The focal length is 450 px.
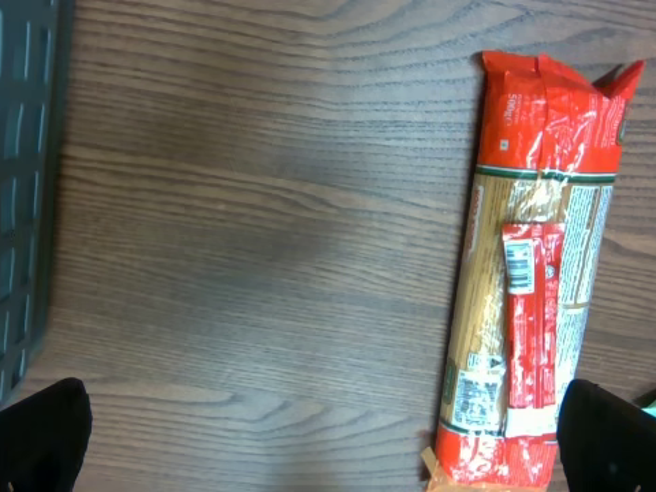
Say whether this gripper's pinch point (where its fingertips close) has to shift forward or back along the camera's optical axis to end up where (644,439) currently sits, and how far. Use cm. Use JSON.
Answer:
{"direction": "back", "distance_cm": 2.6}

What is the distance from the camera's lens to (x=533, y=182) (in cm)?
25.5

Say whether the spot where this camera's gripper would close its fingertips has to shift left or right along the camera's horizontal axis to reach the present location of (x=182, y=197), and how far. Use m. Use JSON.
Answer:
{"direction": "left", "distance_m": 0.092}

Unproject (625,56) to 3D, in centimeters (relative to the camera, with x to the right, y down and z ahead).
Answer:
(18.0, -11.5, 27.1)

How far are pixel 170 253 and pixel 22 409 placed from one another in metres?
0.229

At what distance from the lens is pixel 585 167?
25.2 cm

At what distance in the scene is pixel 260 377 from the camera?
1.064 ft

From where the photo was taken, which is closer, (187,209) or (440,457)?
(187,209)

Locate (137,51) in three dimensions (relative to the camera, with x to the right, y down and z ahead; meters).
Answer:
(-0.115, -0.117, 0.262)

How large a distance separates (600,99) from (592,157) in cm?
3.2

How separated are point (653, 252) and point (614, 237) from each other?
32mm

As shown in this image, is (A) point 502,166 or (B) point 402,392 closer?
(A) point 502,166

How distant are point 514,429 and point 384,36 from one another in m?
0.268

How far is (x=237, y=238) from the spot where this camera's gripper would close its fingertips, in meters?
0.212

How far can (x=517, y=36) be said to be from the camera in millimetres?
266

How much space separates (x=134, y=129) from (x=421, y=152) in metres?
0.181

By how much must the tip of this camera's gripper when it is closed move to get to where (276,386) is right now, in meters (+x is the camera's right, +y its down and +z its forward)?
(-0.035, 0.070, 0.231)

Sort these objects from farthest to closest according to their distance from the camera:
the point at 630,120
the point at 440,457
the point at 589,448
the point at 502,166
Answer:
the point at 440,457, the point at 630,120, the point at 502,166, the point at 589,448

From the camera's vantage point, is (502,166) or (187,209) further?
(187,209)

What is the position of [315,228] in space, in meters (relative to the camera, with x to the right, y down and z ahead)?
(-0.009, -0.011, 0.295)

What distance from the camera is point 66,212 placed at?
28.7 centimetres

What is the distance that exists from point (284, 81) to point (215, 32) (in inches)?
1.94

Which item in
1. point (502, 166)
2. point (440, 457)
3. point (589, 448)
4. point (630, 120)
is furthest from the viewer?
point (440, 457)

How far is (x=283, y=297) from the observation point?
12.11 inches

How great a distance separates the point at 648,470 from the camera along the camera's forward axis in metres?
0.066

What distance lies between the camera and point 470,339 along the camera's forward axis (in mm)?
294

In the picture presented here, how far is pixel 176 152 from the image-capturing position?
10.98 inches
